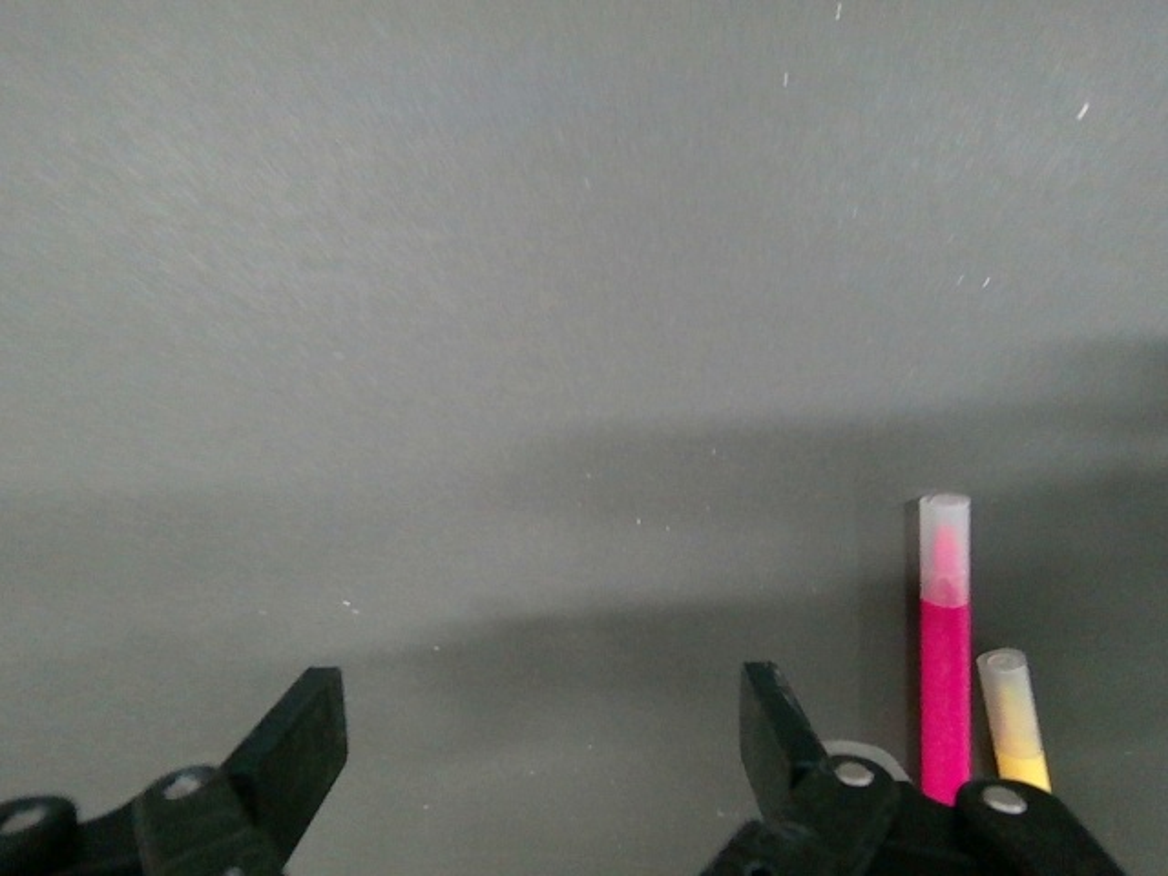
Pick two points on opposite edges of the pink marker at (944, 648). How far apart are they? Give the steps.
True size ~ 1.7 cm
Edge pixels: (918, 648), (970, 648)
Size in the image = 970 - 918 = 52 px
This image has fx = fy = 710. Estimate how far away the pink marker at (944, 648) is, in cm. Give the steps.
Depth = focal length * true size / size in the image = 710 * 1.7 / 52 = 23.2 cm
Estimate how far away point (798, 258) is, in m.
0.22
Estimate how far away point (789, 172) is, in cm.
21.9
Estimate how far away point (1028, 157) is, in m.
0.22
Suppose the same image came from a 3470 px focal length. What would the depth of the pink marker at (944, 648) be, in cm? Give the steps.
Depth = focal length * true size / size in the image = 3470 * 1.7 / 52 = 113.4 cm
